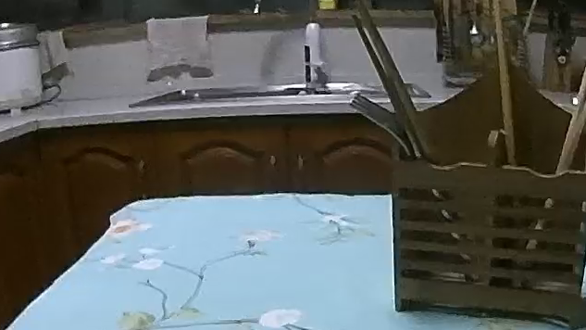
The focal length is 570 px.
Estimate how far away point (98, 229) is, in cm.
147.5
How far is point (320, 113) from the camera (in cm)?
139.1
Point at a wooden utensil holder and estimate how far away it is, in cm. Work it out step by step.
Pixel: (494, 238)
Opposite edges: (489, 313), (499, 98)
Apparent span = √((499 - 489)² + (313 - 98)²) = 215 px
Actual span ≈ 16.6 cm
Depth = focal length × actual span / apparent span = 570 × 16.6 / 215 = 44.0 cm
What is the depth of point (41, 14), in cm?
193.4
